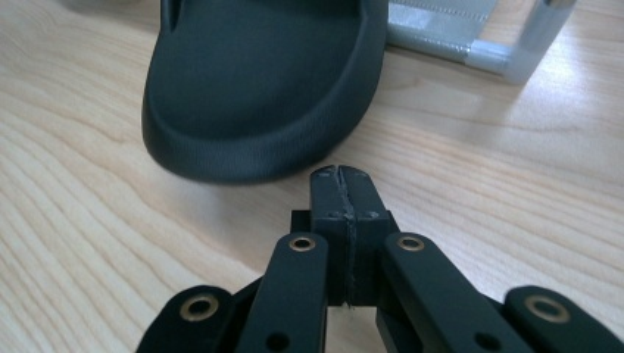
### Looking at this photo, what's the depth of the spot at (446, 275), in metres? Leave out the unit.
0.061

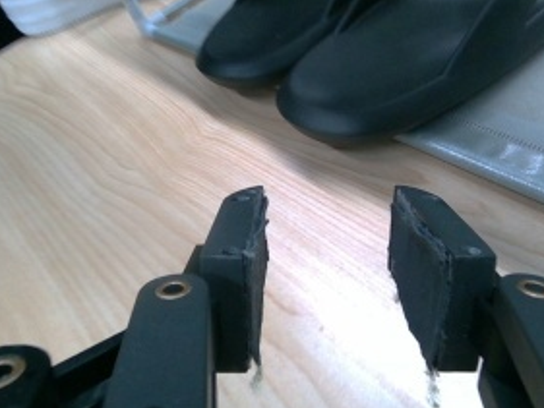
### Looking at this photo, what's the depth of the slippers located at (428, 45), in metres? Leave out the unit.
0.217

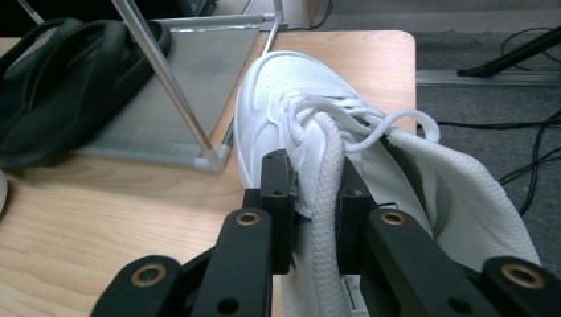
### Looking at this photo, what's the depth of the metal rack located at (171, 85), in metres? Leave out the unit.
0.191

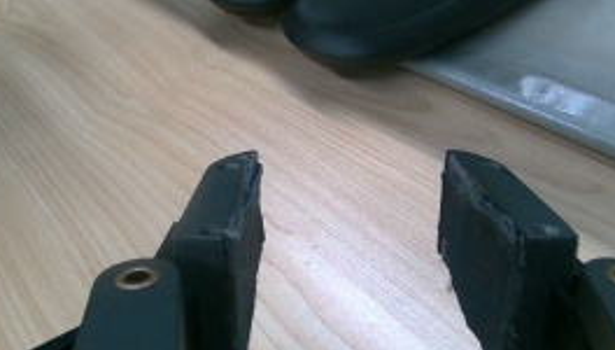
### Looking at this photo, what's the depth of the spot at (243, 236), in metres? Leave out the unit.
0.078

